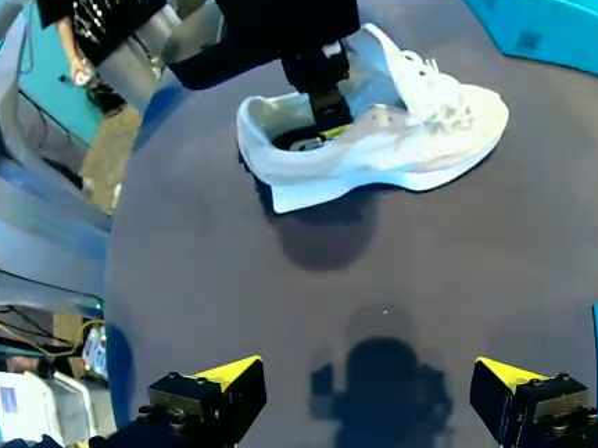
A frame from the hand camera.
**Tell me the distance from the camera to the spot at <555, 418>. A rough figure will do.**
It's 45 millimeters away.

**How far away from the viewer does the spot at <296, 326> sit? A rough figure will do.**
Looks like 277 millimeters.

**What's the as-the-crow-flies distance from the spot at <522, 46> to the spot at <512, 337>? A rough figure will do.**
Around 447 millimeters.

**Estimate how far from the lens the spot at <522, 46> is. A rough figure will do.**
The spot at <522, 46> sits about 305 millimeters away.

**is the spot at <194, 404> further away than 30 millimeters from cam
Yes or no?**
Yes.

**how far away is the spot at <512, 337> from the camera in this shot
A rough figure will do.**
Around 211 millimeters.

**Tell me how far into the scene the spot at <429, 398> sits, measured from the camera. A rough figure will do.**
The depth is 217 millimeters.

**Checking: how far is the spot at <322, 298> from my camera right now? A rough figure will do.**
The spot at <322, 298> sits about 279 millimeters away.

